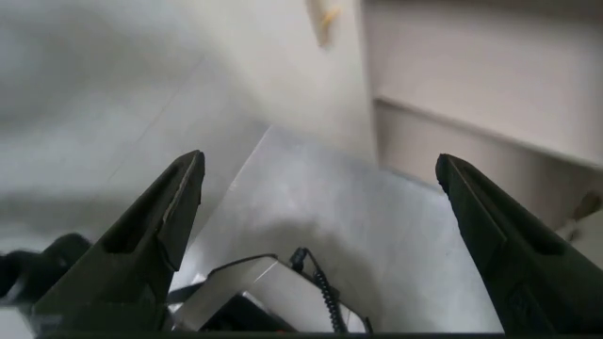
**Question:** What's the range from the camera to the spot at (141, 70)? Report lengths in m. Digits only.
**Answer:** 0.599

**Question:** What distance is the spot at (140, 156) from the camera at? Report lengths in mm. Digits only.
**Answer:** 707

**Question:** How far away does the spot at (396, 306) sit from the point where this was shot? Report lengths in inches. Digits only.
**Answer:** 30.7

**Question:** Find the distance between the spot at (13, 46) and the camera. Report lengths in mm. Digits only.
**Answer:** 448

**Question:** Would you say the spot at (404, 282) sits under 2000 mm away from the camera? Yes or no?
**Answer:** Yes

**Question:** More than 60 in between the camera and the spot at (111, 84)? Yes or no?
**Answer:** No

